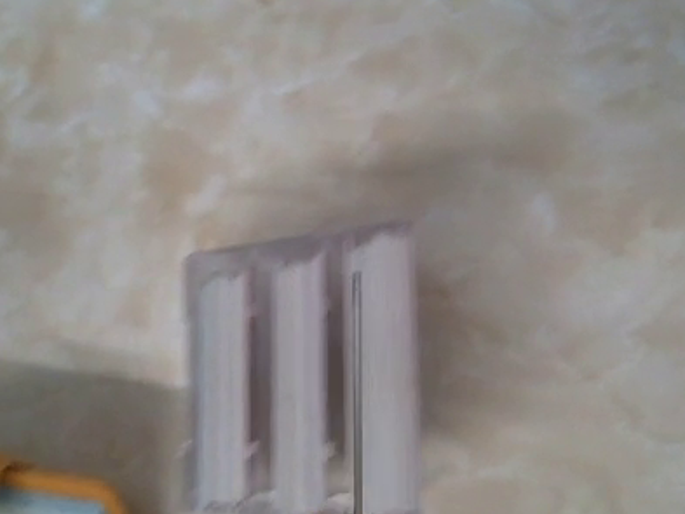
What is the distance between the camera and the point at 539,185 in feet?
0.924

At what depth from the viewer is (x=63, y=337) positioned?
35.1 cm

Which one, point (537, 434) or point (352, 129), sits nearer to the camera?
point (537, 434)

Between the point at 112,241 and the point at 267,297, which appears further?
the point at 112,241

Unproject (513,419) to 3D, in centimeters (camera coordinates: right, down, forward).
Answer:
(6.8, 6.4, 26.8)

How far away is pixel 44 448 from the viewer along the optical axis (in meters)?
0.342

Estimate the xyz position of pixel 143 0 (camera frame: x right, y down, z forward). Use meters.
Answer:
(-0.105, -0.136, 0.373)

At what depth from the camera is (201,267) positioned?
279 mm

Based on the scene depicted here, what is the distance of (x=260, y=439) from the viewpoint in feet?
0.795

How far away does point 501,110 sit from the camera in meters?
0.293

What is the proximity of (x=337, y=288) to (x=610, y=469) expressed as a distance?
0.125m

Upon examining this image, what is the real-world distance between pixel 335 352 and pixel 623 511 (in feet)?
0.411

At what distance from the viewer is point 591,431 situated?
0.842 ft

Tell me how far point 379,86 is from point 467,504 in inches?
7.30

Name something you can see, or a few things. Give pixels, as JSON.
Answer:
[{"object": "thin credit card", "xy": [356, 378]}]

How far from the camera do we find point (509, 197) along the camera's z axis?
28.5 cm

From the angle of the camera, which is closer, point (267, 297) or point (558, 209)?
point (267, 297)

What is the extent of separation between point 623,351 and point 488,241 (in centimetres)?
6.8
